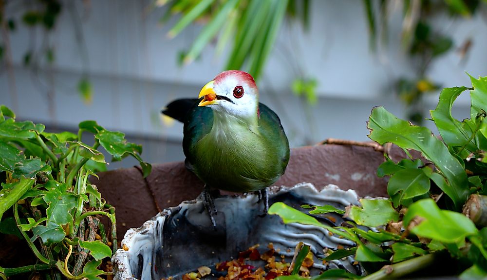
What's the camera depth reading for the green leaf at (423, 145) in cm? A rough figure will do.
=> 70 centimeters.
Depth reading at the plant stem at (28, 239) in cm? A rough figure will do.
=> 73 centimeters.
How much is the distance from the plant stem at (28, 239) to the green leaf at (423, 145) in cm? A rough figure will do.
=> 40 centimeters.
